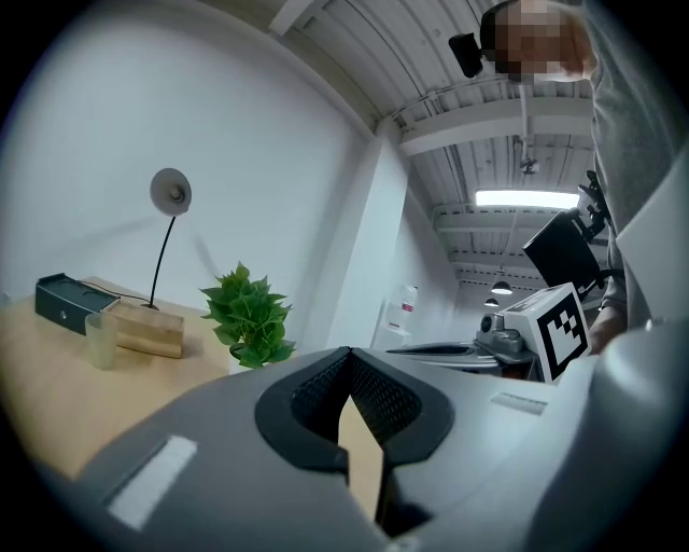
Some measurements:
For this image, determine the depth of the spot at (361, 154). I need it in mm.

About 1325mm

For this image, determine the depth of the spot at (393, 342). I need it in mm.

About 1354mm

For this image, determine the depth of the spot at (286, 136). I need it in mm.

About 844mm

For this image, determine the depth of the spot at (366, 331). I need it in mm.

About 1231mm

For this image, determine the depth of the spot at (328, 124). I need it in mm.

About 1038mm

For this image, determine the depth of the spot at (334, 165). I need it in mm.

About 1139mm

